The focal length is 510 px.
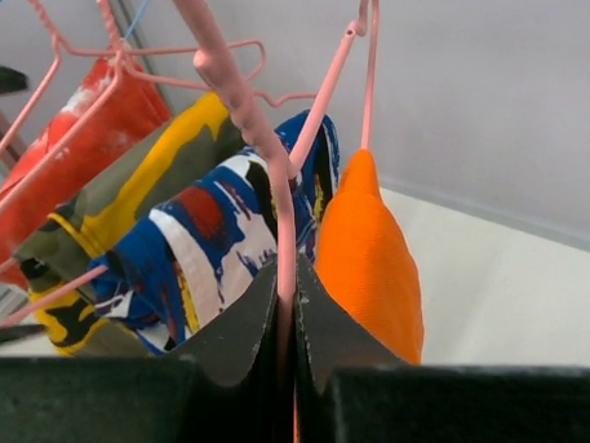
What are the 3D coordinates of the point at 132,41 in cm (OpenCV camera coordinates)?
(-28.6, -31.5, 87.1)

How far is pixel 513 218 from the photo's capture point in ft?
2.281

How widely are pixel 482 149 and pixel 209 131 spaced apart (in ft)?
1.225

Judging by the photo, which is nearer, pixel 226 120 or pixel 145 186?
pixel 145 186

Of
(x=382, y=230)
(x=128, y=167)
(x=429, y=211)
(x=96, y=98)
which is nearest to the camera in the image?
(x=382, y=230)

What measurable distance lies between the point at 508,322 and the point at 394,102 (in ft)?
1.025

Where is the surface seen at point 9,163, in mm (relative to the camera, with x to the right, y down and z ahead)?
(-365, -74, 641)

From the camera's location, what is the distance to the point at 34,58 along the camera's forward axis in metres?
0.724

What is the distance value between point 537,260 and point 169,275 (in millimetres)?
491

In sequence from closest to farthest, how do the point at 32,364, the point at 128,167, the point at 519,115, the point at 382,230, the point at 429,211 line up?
the point at 32,364 < the point at 382,230 < the point at 128,167 < the point at 519,115 < the point at 429,211

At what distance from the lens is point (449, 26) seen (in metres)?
0.553

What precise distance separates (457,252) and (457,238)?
0.98 inches

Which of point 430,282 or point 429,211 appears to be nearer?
point 430,282

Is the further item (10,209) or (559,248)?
(559,248)

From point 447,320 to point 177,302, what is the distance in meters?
0.361

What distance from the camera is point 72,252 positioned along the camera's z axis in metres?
0.397

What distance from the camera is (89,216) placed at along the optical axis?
0.399 meters

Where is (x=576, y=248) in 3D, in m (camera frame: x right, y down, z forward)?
(0.365, 0.035, 0.652)

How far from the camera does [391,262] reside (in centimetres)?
22.8

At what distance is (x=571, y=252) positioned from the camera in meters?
0.649

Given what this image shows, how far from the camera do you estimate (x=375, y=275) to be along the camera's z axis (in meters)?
0.219

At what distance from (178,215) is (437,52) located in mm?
383

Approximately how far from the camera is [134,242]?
14.03 inches
